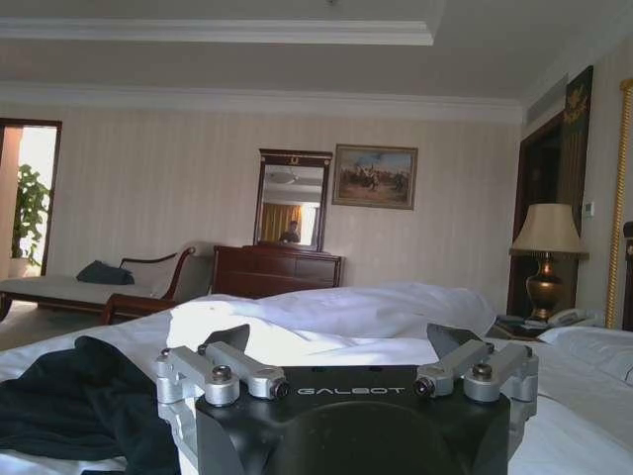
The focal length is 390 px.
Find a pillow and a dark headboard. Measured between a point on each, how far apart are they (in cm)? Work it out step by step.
Pillow: at (97, 272), depth ≈ 364.4 cm
Dark headboard: at (249, 271), depth ≈ 336.3 cm
Offset in the image plane ≈ 147.4 cm
Depth offset = 364.4 − 336.3 = 28.1 cm
Distance = √(offset in the image plane² + depth offset²) = √(147.4² + 28.1²) = 150.1 cm
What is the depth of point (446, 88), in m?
3.388
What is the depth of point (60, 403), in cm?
56.0
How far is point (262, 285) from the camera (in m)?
3.341
